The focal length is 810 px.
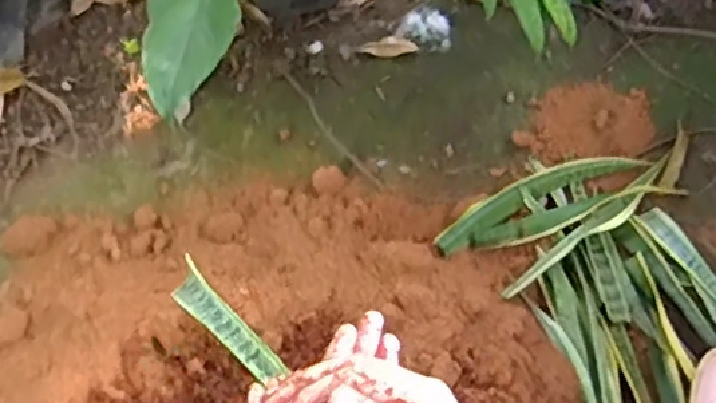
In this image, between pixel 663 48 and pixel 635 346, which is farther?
pixel 663 48

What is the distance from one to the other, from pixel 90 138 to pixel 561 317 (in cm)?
64.3

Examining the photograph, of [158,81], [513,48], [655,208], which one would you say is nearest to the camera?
[158,81]

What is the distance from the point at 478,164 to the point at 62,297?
528 mm

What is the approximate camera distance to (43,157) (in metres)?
1.059

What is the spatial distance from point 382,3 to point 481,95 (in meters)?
0.214

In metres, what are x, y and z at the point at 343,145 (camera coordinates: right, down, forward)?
(-0.019, -0.072, 1.038)

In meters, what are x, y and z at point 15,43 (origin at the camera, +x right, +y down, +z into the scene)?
(-0.471, -0.217, 1.108)

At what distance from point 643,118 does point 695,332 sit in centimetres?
29.9

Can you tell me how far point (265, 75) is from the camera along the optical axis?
1112 mm

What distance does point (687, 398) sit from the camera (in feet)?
2.824

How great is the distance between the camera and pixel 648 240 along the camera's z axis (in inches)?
37.34

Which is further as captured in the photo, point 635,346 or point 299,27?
point 299,27

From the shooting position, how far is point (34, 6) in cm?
112.6

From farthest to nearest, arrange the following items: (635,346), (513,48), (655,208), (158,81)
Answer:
(513,48) → (655,208) → (635,346) → (158,81)

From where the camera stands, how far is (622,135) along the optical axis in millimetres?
1046

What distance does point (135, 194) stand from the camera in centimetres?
102.8

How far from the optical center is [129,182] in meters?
1.040

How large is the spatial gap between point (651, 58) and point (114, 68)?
2.384ft

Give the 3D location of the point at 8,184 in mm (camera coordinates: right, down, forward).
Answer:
(-456, -23, 1053)

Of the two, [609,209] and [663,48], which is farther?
[663,48]

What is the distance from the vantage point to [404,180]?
103.1cm

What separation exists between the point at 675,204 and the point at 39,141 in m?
0.818
